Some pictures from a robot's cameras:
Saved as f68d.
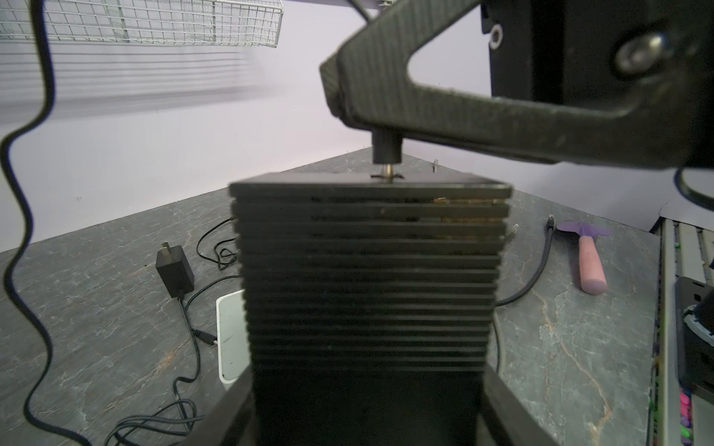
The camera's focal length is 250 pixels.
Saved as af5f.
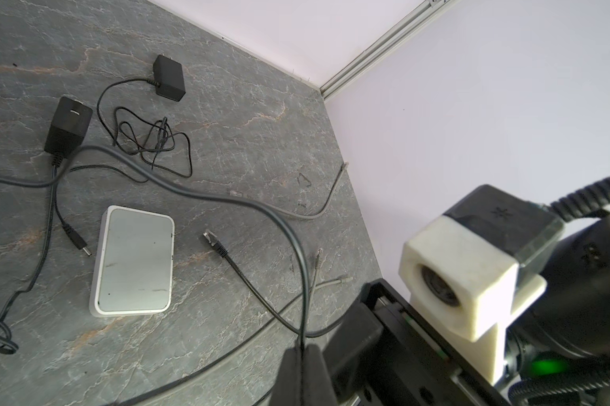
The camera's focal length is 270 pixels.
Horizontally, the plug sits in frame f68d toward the left.
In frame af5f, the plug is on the left.
